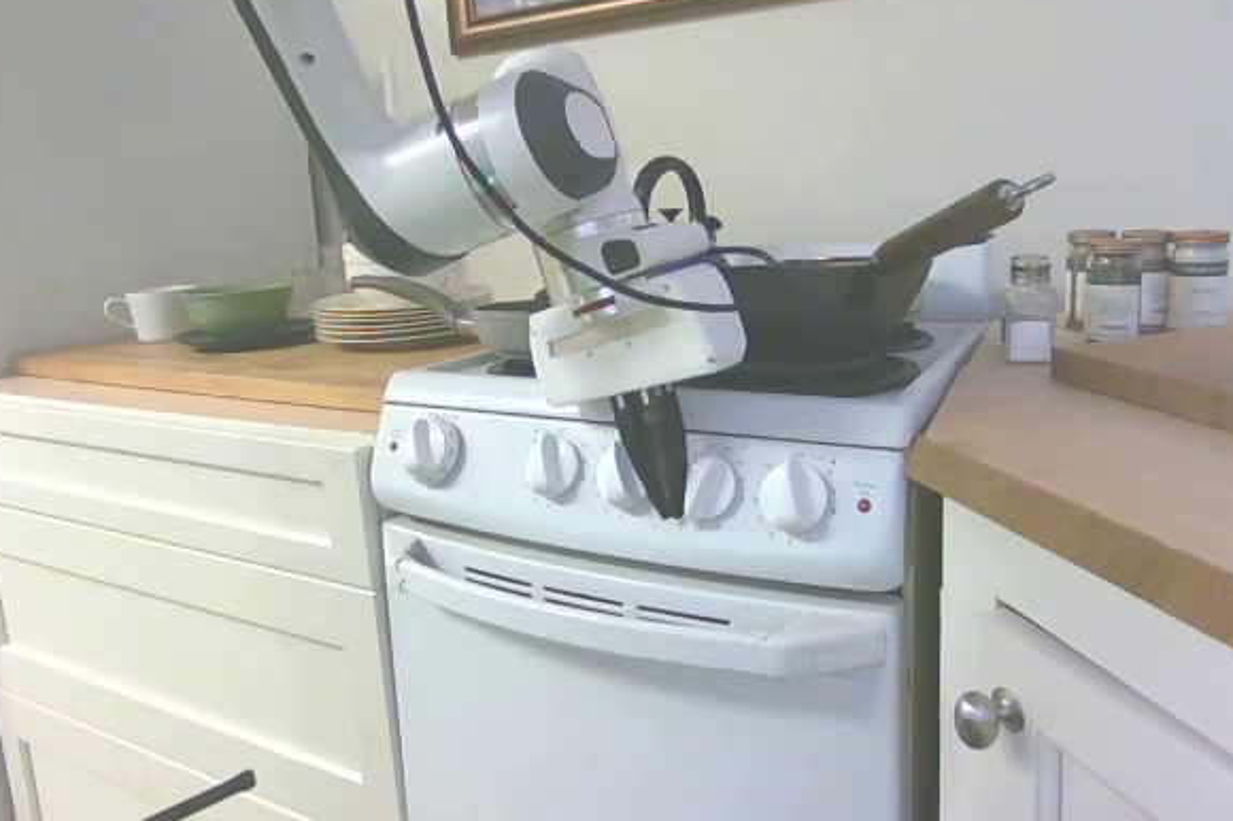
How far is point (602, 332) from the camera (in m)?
0.623
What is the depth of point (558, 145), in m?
0.503
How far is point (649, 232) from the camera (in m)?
0.576
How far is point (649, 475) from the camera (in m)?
0.628
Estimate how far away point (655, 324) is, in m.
0.579
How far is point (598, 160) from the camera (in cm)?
52.8
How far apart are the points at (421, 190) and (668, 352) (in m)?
0.192
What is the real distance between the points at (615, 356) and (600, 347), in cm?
1.6
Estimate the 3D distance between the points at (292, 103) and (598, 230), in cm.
20.8
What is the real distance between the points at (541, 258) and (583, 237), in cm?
4.2
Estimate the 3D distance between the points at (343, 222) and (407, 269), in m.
0.050
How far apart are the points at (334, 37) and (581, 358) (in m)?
0.277
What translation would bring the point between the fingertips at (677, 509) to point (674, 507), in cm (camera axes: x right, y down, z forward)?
-0.2, -0.5, -1.4
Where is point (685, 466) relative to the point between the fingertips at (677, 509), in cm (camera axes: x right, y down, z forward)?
0.6, -3.3, -0.5
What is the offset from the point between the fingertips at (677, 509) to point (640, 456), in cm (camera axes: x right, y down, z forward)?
-2.7, -4.0, -0.1
